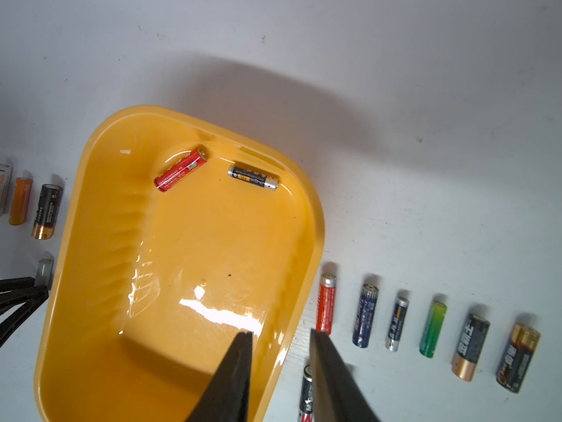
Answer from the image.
The maximum extent of the dark battery seen at <524, 337> is roughly 4.9 cm.
In this image, the depth of the red battery seen at <194, 160> is roughly 19.5 cm.
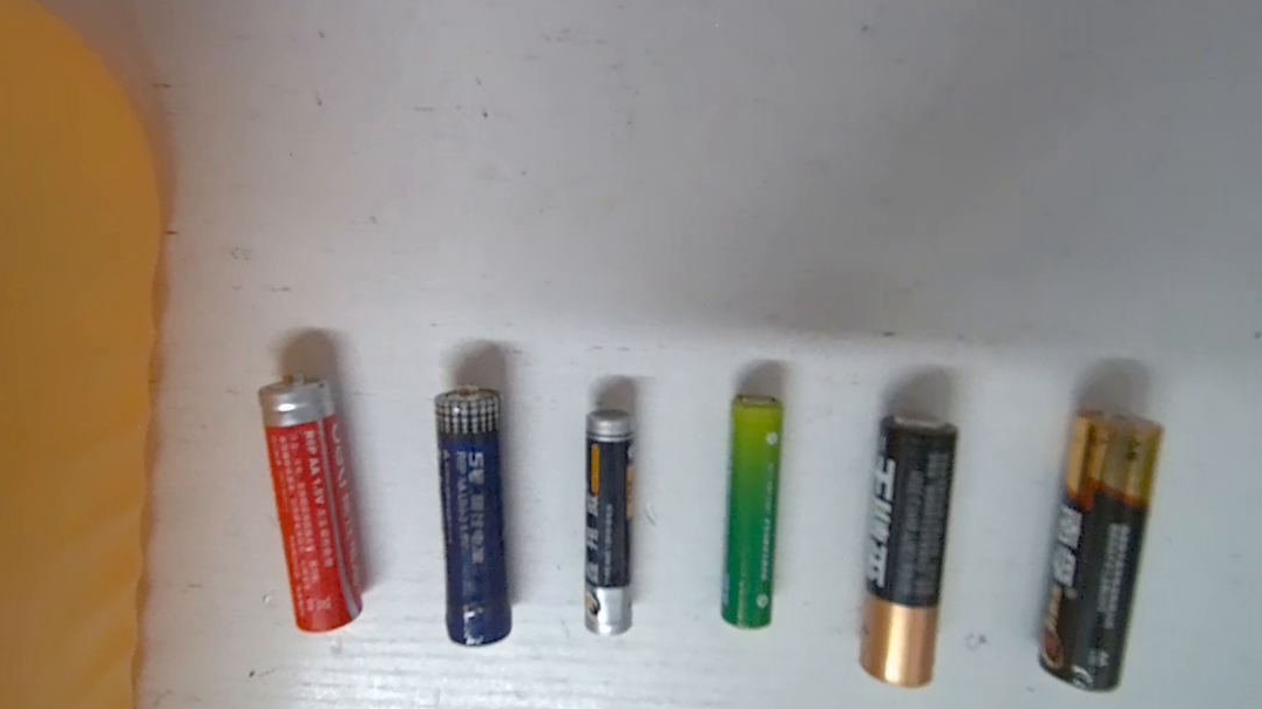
In this image, the depth of the dark battery seen at <1113, 445> is roughly 14.4 cm.
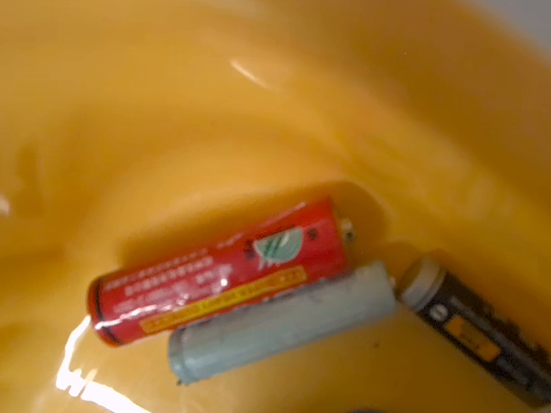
In this image, the depth of the red battery is roughly 7.9 cm.
